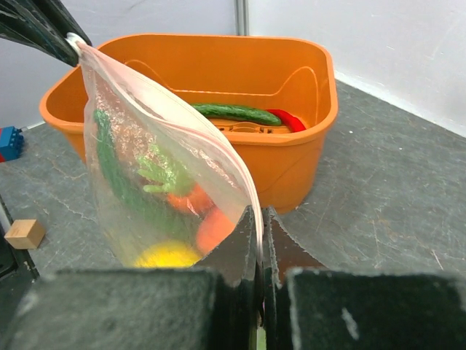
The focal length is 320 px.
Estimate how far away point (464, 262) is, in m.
0.42
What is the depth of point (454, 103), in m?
0.62
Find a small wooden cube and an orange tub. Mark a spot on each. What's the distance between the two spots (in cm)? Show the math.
Small wooden cube: at (24, 236), depth ~ 41.8 cm
Orange tub: at (264, 73), depth ~ 57.4 cm
Difference across the image ~ 42.0 cm
Depth difference = 57.4 - 41.8 = 15.6 cm
Distance = sqrt(difference across the image**2 + depth difference**2) = sqrt(42.0**2 + 15.6**2) = 44.8 cm
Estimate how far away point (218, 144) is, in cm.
14.7
